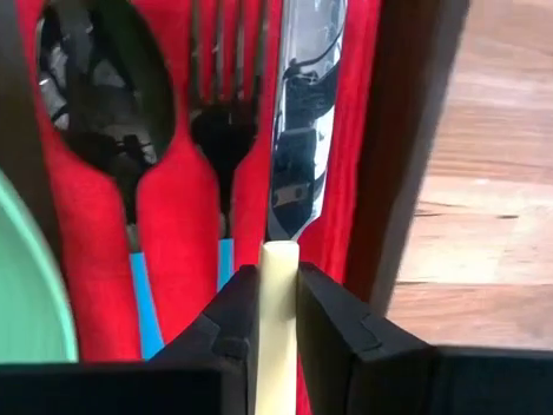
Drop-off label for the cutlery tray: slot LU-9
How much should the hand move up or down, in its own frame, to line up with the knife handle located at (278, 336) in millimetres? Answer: 10 mm down.
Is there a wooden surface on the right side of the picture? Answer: Yes, there is a wooden surface on the right.
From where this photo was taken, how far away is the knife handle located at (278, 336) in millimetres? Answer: ~100 mm.
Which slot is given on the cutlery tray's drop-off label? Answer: Slot LU-9
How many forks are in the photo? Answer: There is one fork.
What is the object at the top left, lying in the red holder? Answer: A spoon.
